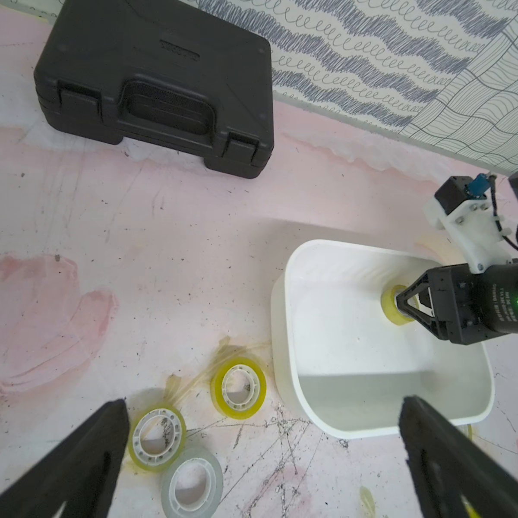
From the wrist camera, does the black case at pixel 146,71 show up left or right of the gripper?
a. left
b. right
a

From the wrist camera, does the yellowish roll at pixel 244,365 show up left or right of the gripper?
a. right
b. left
b

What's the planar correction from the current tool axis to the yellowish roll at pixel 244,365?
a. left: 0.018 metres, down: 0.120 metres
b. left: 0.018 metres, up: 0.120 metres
a

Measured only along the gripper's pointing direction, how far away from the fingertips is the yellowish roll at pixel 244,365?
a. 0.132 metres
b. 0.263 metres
a

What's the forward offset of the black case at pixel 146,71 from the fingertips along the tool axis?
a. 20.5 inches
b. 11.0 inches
b

